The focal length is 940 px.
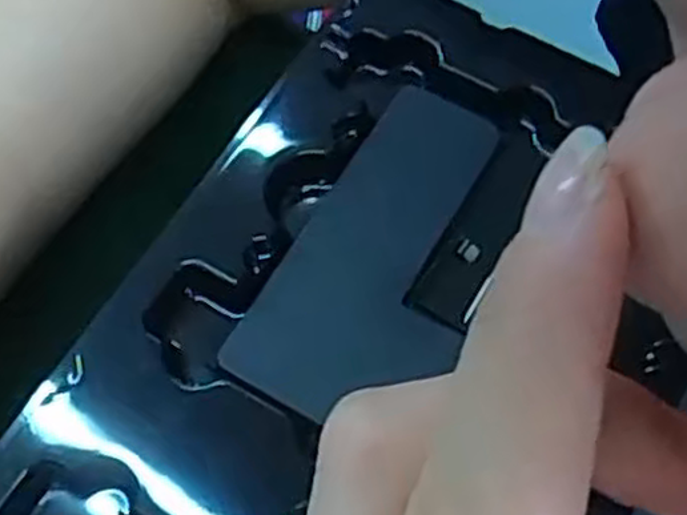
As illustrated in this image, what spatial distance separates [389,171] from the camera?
251 mm

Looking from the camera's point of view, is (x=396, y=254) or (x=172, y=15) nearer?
(x=396, y=254)

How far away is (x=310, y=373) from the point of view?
22.4 centimetres

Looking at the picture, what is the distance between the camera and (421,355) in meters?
0.226

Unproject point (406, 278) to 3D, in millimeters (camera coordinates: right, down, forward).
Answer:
(16, 5, 237)

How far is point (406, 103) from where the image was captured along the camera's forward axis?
0.258 metres

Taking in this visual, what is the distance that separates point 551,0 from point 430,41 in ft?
0.209

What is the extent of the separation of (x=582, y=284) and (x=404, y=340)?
143 millimetres

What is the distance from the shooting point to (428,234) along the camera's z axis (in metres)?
0.243

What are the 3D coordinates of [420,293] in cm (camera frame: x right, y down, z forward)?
(1.9, 0.9, 23.5)

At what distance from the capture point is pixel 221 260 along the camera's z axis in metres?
0.231

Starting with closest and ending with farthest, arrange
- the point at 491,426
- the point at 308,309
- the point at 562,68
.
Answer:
the point at 491,426 < the point at 308,309 < the point at 562,68

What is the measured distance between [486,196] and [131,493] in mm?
116

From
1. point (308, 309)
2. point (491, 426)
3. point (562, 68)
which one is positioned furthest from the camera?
point (562, 68)

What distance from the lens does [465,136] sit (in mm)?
254

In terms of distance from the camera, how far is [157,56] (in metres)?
0.284

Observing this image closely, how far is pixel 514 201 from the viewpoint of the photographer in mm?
247

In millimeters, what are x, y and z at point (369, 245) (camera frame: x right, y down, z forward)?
(7, -3, 241)

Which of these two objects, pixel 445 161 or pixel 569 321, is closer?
pixel 569 321

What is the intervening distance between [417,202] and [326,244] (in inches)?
1.05

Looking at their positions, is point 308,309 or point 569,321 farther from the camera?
point 308,309

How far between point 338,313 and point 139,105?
0.332 ft

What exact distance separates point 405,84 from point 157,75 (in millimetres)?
78
